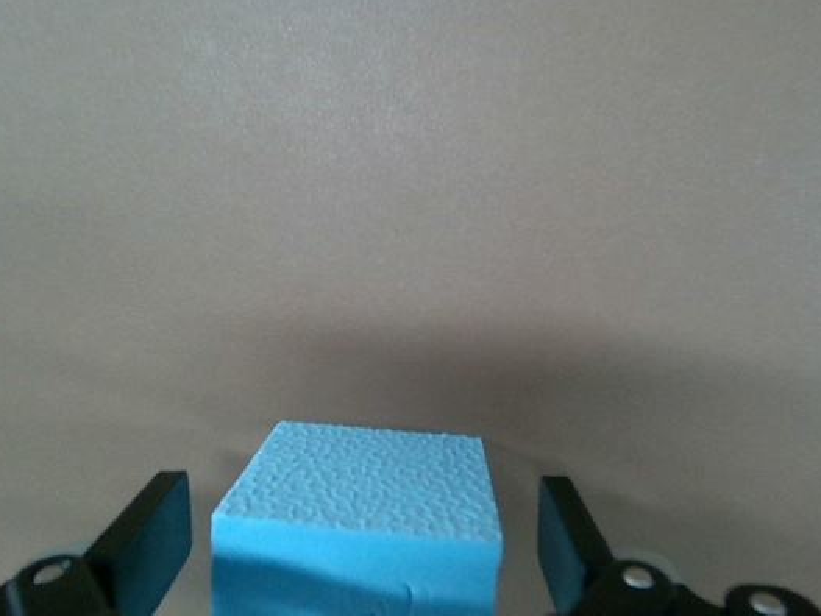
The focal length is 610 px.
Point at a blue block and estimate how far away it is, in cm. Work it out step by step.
Position in the image: (355, 532)
Edges: (213, 531), (500, 531)
Span in pixels = 500 - 213 = 287 px
Actual span: about 5.9 cm
Depth = focal length * actual span / span in pixels = 610 * 5.9 / 287 = 12.5 cm
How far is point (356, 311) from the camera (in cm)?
17.8
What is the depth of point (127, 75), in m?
0.175
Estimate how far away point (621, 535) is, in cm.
17.9
